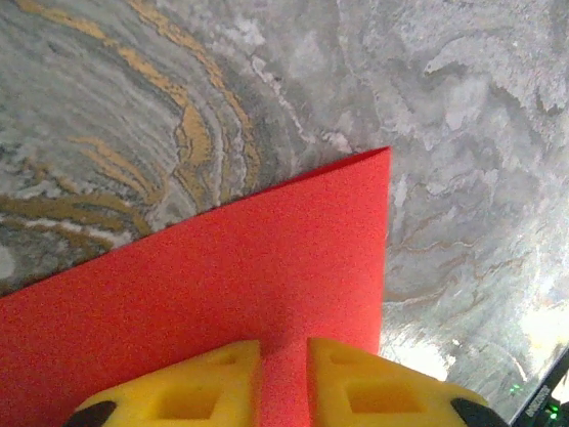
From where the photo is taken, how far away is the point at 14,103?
48 millimetres

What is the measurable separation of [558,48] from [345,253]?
131mm

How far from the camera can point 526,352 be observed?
0.965 feet

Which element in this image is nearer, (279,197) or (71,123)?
(71,123)

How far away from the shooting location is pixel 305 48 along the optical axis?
2.97 inches

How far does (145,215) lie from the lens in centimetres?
6.5

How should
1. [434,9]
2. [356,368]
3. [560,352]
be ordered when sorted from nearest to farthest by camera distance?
[356,368]
[434,9]
[560,352]

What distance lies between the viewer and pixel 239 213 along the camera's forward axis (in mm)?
75

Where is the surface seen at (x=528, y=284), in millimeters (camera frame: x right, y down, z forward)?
(144, 42, 238)

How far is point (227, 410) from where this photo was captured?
0.202ft

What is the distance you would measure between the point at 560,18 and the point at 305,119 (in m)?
0.131

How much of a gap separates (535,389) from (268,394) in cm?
37.8

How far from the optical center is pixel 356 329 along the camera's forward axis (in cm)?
11.5

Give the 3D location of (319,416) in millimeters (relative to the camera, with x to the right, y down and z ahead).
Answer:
(6, 34, 67)

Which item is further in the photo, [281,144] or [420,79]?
[420,79]

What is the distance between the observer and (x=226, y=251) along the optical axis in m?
0.076

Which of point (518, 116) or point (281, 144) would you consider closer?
point (281, 144)

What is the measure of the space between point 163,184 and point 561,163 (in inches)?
8.51

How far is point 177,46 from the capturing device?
0.060m

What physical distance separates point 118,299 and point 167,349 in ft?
0.052

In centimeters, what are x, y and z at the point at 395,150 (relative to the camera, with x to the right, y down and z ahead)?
(2.9, -1.7, 10.5)

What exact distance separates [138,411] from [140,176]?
3.6 cm

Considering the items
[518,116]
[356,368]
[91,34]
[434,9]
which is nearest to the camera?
[91,34]
